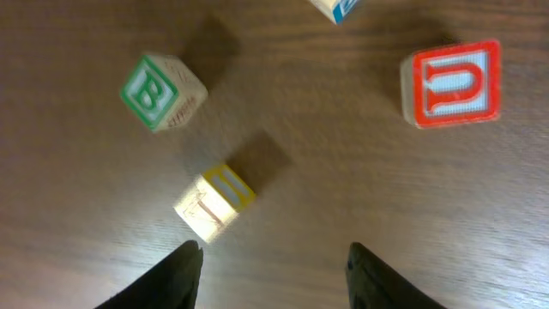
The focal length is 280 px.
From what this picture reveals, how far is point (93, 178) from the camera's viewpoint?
8.63 inches

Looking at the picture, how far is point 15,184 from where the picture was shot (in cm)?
24.8

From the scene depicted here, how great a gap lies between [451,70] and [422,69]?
11mm

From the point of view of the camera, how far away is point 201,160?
18.8 centimetres

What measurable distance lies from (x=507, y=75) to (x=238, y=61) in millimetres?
138

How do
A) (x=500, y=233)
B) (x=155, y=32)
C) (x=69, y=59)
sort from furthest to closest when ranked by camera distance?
(x=69, y=59) → (x=155, y=32) → (x=500, y=233)

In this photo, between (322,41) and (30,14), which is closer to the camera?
(322,41)

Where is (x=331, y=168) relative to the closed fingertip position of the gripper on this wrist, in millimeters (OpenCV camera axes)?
(35, -26, 69)

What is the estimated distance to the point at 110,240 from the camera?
0.23 meters

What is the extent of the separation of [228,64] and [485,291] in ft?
0.64

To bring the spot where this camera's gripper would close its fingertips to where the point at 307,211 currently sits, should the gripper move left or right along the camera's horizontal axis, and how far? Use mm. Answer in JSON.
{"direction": "right", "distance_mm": 22}

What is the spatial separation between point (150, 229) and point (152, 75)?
123mm

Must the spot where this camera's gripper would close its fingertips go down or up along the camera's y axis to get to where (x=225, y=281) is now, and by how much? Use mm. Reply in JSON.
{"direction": "down", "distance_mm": 59}

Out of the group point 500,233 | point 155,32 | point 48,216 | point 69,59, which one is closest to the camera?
point 500,233

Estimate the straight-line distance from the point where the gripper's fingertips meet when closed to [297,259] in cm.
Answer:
9.6

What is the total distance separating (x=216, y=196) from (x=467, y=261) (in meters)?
0.14

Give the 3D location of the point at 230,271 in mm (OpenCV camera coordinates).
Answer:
(-30, 85, 200)

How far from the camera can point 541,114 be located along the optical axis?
130mm

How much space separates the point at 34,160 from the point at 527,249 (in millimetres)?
349

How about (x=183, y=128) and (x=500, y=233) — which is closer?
(x=500, y=233)

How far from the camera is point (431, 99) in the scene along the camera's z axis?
114 mm

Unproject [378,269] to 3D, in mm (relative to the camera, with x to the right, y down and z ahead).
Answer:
(28, 30, 72)

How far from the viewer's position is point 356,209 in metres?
0.17

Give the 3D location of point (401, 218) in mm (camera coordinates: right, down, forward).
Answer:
(74, 37, 159)

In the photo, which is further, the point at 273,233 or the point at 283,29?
the point at 273,233

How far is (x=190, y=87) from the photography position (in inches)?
6.27

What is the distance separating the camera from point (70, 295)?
0.849 feet
